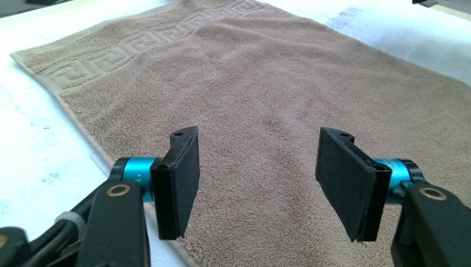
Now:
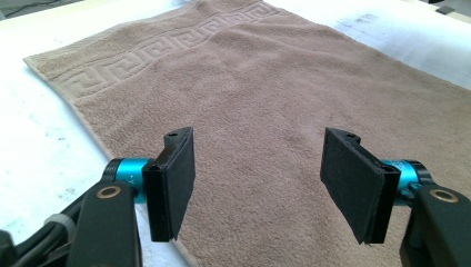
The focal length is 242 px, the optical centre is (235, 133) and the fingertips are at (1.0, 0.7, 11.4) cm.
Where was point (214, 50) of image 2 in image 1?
[198, 43]
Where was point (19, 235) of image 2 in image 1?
[4, 216]
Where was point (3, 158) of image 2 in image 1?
out of view
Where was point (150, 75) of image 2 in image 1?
[134, 67]
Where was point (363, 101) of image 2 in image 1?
[342, 88]
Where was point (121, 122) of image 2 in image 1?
[105, 111]
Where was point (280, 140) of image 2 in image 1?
[259, 124]
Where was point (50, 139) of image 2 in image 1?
[35, 128]
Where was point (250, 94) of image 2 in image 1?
[231, 82]
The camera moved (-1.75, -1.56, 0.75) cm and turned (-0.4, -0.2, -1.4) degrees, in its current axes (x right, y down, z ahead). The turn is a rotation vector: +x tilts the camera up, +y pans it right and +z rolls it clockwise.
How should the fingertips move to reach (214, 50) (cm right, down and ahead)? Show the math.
Match in image 1: (198, 43)
Lens distortion: small
With the camera's turn undone = (198, 43) rotated by (0.4, 0.2, 1.4) degrees = (201, 40)
Parallax in x = 201 - 214 = -13 px
Pixels from centre = 201 - 235 = -34 px
Depth = (focal length · move right - pixels from centre · move ahead) / parallax = (242 · (-1.75) - (-34) · 0.75) / (-13) = (-423.5 - (-25.5)) / (-13) = -398 / (-13) = 30.6 cm
Right of the camera = (x - centre x) · depth / focal length = (214 - 235) · 30.6 / 242 = -2.7 cm
Down from the camera = (y - centre y) · depth / focal length = (50 - 133) · 30.6 / 242 = -10.5 cm
Offset = (right, down, depth) - fingertips = (-2.7, -10.5, 30.6) - (1.0, 0.7, 11.4) = (-3.7, -11.2, 19.2) cm
Between the fingers? no
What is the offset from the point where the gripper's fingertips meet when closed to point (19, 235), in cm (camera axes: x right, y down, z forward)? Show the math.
Match in image 1: (4, 216)
Lens distortion: small
With the camera's turn undone = (4, 216) rotated by (0.4, 0.2, 1.4) degrees = (4, 208)
Parallax in y = 208 - 235 = -27 px
Pixels from centre = 208 - 133 = 75 px
Depth = (focal length · move down - pixels from centre · move ahead) / parallax = (242 · (-1.56) - 75 · 0.75) / (-27) = (-377.52 - 56.25) / (-27) = -433.77 / (-27) = 16.1 cm
Right of the camera = (x - centre x) · depth / focal length = (19 - 235) · 16.1 / 242 = -14.4 cm
Down from the camera = (y - centre y) · depth / focal length = (235 - 133) · 16.1 / 242 = 6.8 cm
Offset = (right, down, depth) - fingertips = (-14.4, 6.8, 16.1) - (1.0, 0.7, 11.4) = (-15.4, 6.1, 4.7) cm
Between the fingers? no
